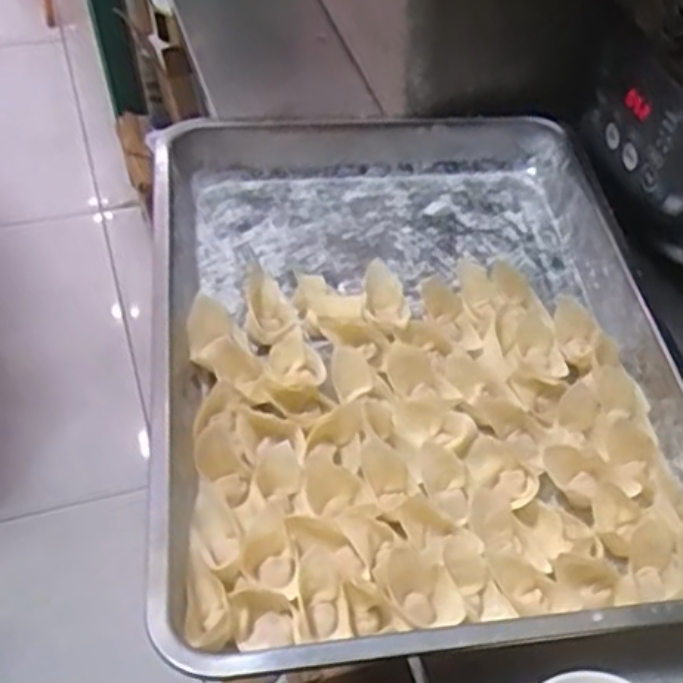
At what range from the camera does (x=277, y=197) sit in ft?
2.407

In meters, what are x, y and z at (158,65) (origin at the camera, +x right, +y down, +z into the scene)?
(-0.264, -0.401, 1.420)

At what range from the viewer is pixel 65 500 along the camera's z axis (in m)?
1.396

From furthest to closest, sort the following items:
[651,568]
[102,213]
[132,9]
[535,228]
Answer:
[102,213] → [132,9] → [535,228] → [651,568]

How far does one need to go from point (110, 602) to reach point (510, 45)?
1059mm

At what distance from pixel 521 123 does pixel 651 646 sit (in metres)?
0.439

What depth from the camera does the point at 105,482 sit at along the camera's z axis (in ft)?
4.743

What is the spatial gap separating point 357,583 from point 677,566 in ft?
0.607

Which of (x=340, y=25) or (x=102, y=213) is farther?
(x=102, y=213)

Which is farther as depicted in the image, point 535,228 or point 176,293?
point 535,228

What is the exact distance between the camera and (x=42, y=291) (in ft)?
5.820

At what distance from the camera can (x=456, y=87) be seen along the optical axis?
727mm

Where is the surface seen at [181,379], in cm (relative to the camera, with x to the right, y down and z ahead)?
(-10.1, 2.7, 57.5)

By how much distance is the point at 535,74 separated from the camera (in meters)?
0.726

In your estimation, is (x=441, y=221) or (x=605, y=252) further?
(x=441, y=221)

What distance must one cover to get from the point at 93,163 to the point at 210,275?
4.535 ft

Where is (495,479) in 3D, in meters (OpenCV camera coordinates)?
(0.096, 0.086, 0.521)

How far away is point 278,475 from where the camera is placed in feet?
1.661

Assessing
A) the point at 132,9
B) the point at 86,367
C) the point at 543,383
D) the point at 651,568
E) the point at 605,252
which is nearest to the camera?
the point at 651,568

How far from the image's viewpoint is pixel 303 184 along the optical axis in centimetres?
74.3

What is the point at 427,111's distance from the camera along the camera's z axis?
73.3cm

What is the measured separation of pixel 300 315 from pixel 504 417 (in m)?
0.172

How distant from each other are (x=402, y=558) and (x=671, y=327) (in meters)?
0.339
